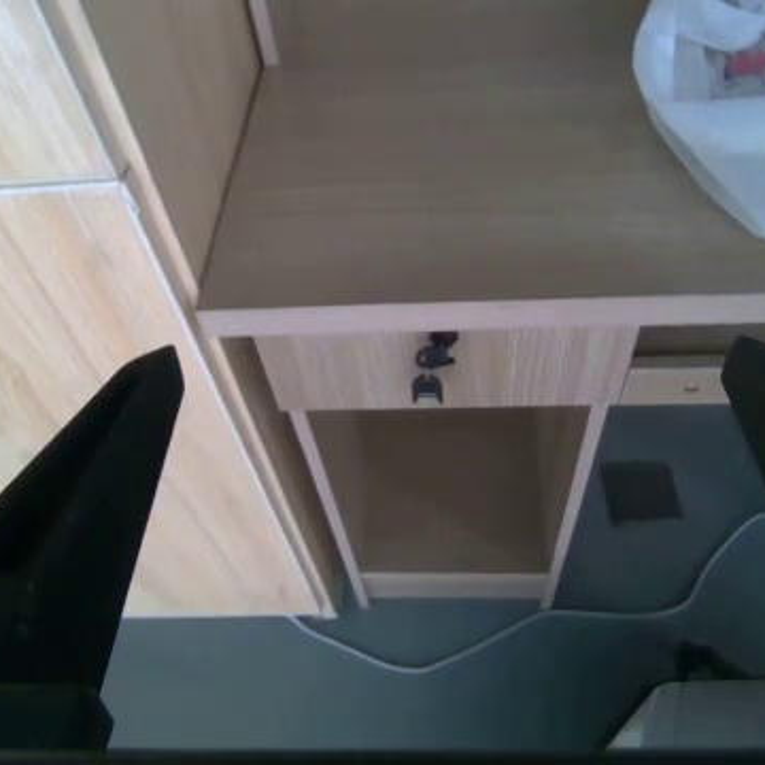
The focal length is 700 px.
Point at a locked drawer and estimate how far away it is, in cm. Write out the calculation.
Pixel: (504, 368)
Endpoints: (269, 373), (628, 365)
Size in pixels = √((628 − 269)² + (373 − 365)²) = 359 px
True size ≈ 28.2 cm
Distance from the camera = focal length × true size / size in pixels = 700 × 28.2 / 359 = 55.0 cm
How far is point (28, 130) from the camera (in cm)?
37.9
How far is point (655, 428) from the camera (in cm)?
121.7
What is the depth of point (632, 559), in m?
1.079
